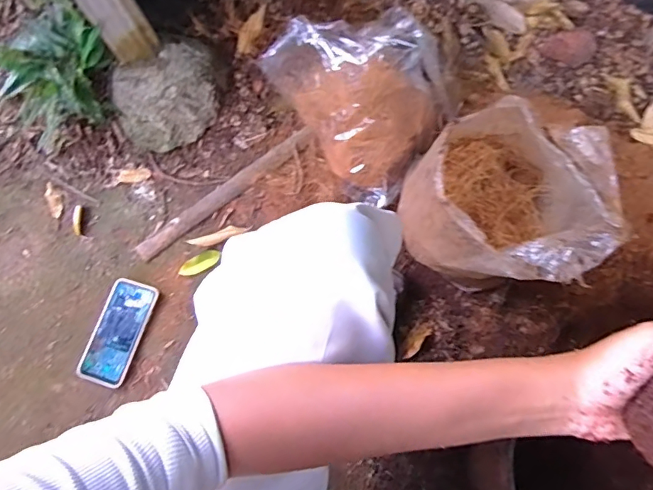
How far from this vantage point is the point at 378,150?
32.05 inches

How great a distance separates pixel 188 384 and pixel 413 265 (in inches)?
22.36

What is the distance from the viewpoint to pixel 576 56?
945 millimetres

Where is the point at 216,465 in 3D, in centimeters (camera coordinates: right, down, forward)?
(-7.2, 14.3, 31.1)

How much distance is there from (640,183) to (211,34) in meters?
0.817

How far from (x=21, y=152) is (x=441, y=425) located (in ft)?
3.079

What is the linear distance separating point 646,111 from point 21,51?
1.150m

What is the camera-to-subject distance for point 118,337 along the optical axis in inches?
31.23

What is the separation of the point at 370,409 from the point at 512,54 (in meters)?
0.882

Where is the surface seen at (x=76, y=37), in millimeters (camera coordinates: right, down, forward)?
(-417, -346, 800)

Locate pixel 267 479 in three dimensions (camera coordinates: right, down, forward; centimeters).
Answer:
(-5.1, 20.3, 41.6)

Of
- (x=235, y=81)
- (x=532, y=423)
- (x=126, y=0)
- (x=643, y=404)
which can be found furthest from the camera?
(x=235, y=81)

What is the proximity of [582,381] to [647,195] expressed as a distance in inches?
24.70

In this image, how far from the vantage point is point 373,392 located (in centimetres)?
32.8

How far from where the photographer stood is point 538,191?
27.58 inches

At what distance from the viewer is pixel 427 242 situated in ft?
2.184

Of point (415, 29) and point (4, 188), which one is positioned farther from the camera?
point (4, 188)

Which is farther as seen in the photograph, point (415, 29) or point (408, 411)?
point (415, 29)

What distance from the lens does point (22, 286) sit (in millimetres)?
839

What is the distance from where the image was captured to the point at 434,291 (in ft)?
2.759

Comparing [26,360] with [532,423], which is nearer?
[532,423]

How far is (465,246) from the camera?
0.623 metres

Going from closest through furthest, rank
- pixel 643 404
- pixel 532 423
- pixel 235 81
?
pixel 643 404 < pixel 532 423 < pixel 235 81
